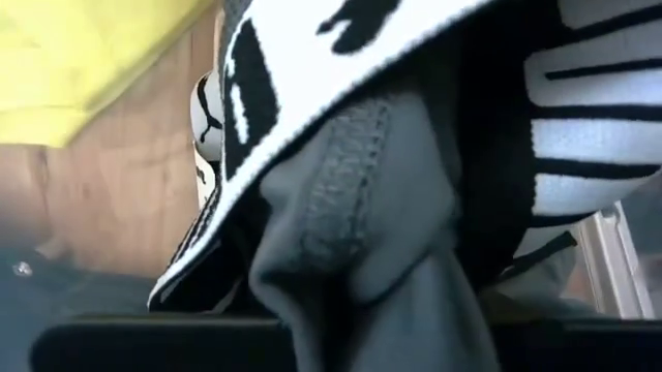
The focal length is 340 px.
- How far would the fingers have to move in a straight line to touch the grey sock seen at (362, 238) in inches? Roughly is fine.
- approximately 2 inches
